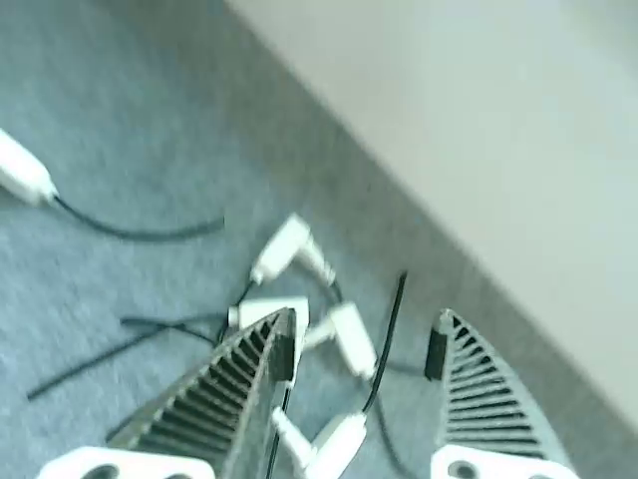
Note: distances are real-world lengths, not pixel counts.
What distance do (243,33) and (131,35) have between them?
101mm

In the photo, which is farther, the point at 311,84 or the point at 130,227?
the point at 311,84

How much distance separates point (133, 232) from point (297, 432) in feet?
0.605

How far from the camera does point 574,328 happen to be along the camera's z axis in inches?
15.82

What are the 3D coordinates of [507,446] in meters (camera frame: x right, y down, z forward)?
(0.032, 0.037, 0.082)

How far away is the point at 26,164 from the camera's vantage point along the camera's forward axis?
12.07 inches

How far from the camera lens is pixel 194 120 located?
0.383 m

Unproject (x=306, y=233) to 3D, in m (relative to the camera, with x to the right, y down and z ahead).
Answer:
(-0.020, -0.006, 0.351)

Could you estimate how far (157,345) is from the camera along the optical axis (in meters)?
0.309

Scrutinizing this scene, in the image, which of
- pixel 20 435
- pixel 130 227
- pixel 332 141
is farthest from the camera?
pixel 332 141

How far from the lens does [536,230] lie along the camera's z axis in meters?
0.383

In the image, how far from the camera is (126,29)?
0.393 meters

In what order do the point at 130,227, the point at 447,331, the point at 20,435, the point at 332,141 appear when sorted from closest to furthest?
the point at 447,331, the point at 20,435, the point at 130,227, the point at 332,141

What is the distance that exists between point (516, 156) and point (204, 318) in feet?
0.892

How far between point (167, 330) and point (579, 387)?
34.7 cm

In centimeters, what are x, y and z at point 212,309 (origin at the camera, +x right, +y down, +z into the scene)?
(-8.7, 5.1, 32.9)

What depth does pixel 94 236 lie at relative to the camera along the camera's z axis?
323 mm

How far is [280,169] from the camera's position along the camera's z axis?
390 millimetres

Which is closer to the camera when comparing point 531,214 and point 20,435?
point 20,435

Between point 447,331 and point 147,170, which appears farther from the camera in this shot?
point 147,170

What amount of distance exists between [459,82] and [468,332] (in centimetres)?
29.3

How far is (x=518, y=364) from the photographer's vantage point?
386 millimetres

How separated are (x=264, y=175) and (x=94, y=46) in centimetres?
17.7
